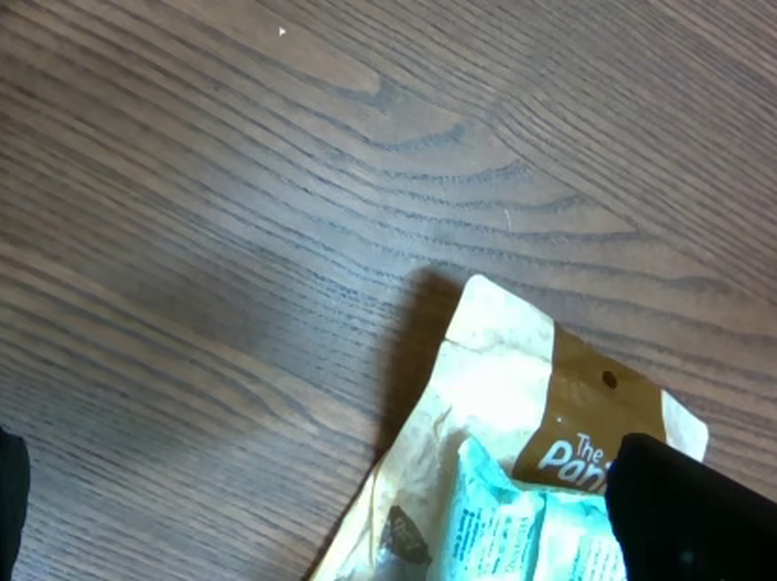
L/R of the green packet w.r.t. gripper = right
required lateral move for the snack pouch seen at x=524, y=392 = right
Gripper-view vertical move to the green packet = down
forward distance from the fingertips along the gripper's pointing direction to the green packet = 65 mm
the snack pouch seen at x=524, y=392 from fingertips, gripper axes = right 77 mm, down 71 mm, forward 102 mm
